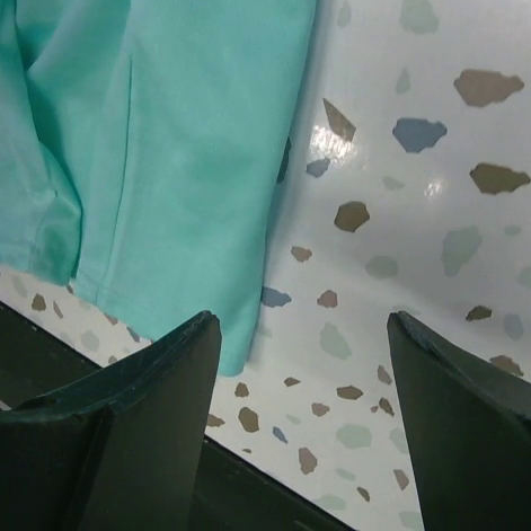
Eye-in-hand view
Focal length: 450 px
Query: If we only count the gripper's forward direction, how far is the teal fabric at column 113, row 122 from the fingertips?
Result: 10.8 centimeters
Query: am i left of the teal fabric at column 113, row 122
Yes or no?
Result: No
